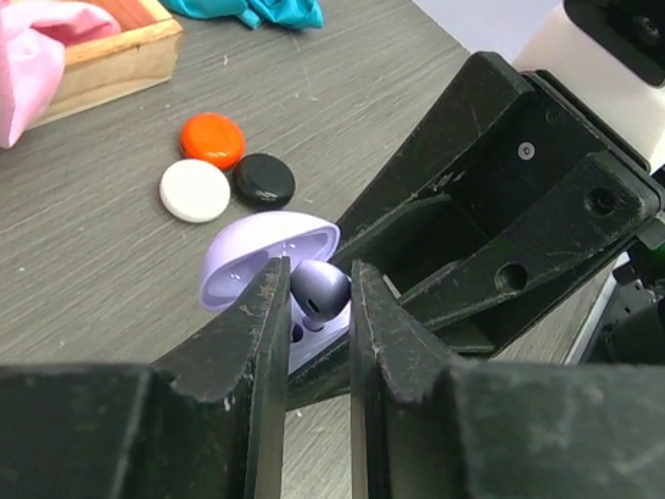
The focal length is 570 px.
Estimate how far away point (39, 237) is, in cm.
34.8
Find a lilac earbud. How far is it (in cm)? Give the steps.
Pixel: (321, 289)
Edges: (308, 260), (334, 316)
Size in pixels = √((334 - 308)² + (316 - 260)²) = 62 px
Physical size ≈ 1.5 cm
Distance = focal length · physical size / size in pixels = 570 · 1.5 / 62 = 13.8 cm
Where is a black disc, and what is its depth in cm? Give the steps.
Pixel: (263, 179)
Edges: (233, 181), (295, 181)
Size in pixels = 295 - 233 = 62 px
Physical size ≈ 4.8 cm
Distance = focal length · physical size / size in pixels = 570 · 4.8 / 62 = 44.1 cm
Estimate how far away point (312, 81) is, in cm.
55.0
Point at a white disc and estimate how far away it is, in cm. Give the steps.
Pixel: (194, 184)
Edges: (160, 191), (230, 191)
Size in pixels = 230 - 160 = 70 px
Physical size ≈ 4.9 cm
Distance = focal length · physical size / size in pixels = 570 · 4.9 / 70 = 39.9 cm
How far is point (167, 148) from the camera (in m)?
0.429
